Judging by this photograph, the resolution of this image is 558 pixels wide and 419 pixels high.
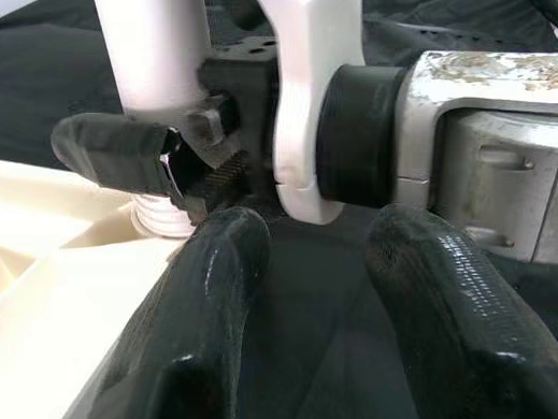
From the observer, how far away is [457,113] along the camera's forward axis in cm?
11.2

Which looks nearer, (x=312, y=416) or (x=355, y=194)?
(x=355, y=194)

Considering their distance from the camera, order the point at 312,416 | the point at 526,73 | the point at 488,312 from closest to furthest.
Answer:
the point at 488,312, the point at 526,73, the point at 312,416

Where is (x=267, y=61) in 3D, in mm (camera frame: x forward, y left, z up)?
(130, 4, 44)

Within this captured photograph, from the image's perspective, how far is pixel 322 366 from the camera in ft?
0.66

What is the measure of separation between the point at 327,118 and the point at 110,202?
0.13 metres

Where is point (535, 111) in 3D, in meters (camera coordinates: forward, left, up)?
(0.106, -0.062, 0.024)

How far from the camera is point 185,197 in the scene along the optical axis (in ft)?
0.46

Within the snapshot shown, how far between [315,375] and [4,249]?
164 mm

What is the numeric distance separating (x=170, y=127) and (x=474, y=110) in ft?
0.29

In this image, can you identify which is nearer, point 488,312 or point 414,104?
point 488,312

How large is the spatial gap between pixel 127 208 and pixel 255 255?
12.9 cm

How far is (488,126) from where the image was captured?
0.352 ft

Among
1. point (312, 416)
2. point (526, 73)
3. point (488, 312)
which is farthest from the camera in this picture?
point (312, 416)

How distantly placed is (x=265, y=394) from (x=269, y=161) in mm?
110

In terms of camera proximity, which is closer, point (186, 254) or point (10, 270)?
point (186, 254)

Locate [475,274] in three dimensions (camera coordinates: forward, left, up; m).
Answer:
(0.066, -0.030, -0.010)

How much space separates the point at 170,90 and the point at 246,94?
0.106ft

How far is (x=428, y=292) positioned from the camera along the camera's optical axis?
0.07 metres

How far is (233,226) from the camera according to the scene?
8.7 centimetres

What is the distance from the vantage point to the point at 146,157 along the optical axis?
0.450 ft

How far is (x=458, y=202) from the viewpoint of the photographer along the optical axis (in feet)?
0.40

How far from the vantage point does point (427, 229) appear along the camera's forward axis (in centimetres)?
7.8
